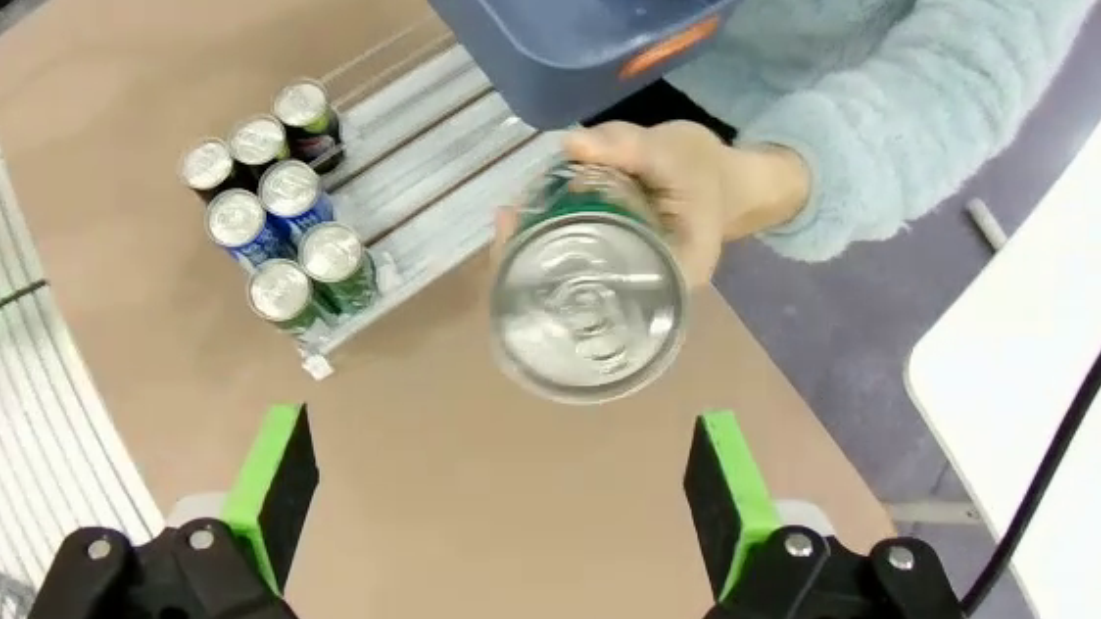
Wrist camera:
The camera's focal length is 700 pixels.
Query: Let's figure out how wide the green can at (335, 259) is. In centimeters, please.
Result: 5
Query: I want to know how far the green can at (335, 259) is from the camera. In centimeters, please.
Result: 57
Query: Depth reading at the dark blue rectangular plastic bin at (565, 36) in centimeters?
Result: 50
